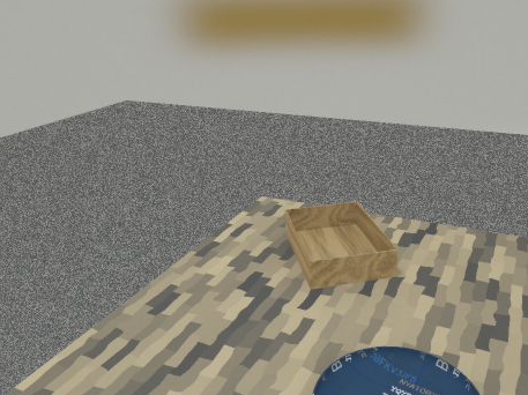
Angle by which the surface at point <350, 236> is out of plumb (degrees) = 90 degrees
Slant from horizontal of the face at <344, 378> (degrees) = 27 degrees
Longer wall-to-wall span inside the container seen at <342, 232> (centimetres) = 17 cm
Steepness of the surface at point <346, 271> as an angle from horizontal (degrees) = 90 degrees
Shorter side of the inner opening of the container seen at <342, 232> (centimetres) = 12 cm
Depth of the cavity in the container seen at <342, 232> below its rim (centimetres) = 4 cm
